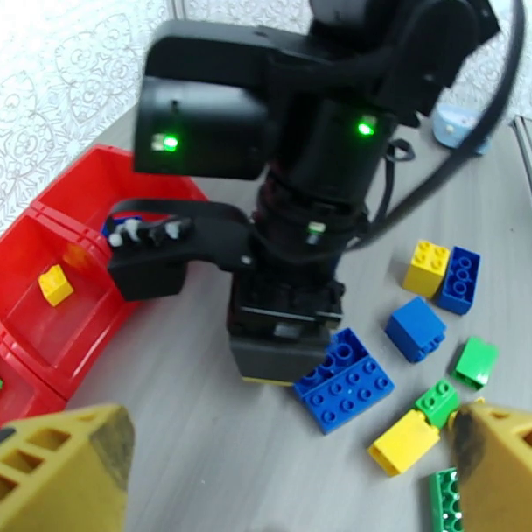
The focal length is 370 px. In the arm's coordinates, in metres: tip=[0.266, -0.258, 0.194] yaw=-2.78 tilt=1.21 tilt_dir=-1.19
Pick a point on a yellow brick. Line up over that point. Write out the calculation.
Yellow brick: pixel (400, 447)
Where the gripper would land: (300, 488)
Gap right in the image ≈ 0.069 m
Gap up in the image ≈ 0.022 m
Image right, in the arm's axes = (cos(yaw), sin(yaw)) = (cos(-2.78), sin(-2.78)) = (-0.935, -0.354)
Image up, in the arm's axes = (-sin(yaw), cos(yaw)) = (0.354, -0.935)
Move = gap right × image right + gap up × image up = 0.069 × (-0.935, -0.354) + 0.022 × (0.354, -0.935) = (-0.057, -0.045) m
Target = tip + move = (0.266, -0.258) + (-0.057, -0.045) = (0.209, -0.303) m
Length of the move = √((-0.057)² + (-0.045)²) = 0.073 m
Lined up before moving (within 0.02 m)? 0.073 ≥ 0.02, so no
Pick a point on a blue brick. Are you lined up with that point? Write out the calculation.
Blue brick: pixel (415, 327)
Where the gripper would land: (300, 488)
Gap right in the image ≈ 0.094 m
Gap up in the image ≈ 0.116 m
Image right, in the arm's axes = (cos(yaw), sin(yaw)) = (cos(-2.78), sin(-2.78)) = (-0.935, -0.354)
Image up, in the arm's axes = (-sin(yaw), cos(yaw)) = (0.354, -0.935)
Move = gap right × image right + gap up × image up = 0.094 × (-0.935, -0.354) + 0.116 × (0.354, -0.935) = (-0.047, -0.142) m
Target = tip + move = (0.266, -0.258) + (-0.047, -0.142) = (0.219, -0.400) m
Length of the move = √((-0.047)² + (-0.142)²) = 0.150 m
Lined up (within 0.02 m)? 0.150 ≥ 0.02, so no
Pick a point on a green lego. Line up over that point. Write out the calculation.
Green lego: pixel (472, 370)
Where the gripper would land: (300, 488)
Gap right in the image ≈ 0.145 m
Gap up in the image ≈ 0.079 m
Image right, in the arm's axes = (cos(yaw), sin(yaw)) = (cos(-2.78), sin(-2.78)) = (-0.935, -0.354)
Image up, in the arm's axes = (-sin(yaw), cos(yaw)) = (0.354, -0.935)
Move = gap right × image right + gap up × image up = 0.145 × (-0.935, -0.354) + 0.079 × (0.354, -0.935) = (-0.108, -0.125) m
Target = tip + move = (0.266, -0.258) + (-0.108, -0.125) = (0.158, -0.383) m
Length of the move = √((-0.108)² + (-0.125)²) = 0.165 m
Lined up before moving (within 0.02 m)? 0.165 ≥ 0.02, so no
